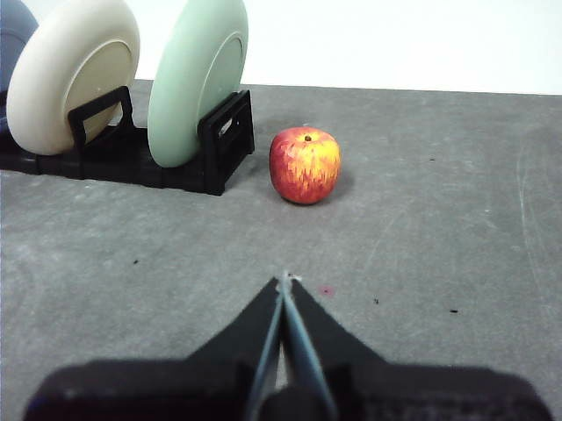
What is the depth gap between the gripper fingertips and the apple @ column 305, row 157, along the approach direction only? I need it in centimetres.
23.6 centimetres
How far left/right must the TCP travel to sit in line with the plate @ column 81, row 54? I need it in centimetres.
Left 19.6 centimetres
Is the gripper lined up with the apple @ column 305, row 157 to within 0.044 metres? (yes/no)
Yes
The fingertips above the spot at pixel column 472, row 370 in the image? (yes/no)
Yes
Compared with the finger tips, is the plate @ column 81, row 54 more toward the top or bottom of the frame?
Top
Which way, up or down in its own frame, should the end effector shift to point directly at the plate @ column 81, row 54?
Up
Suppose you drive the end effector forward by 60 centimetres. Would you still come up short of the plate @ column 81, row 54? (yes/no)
No
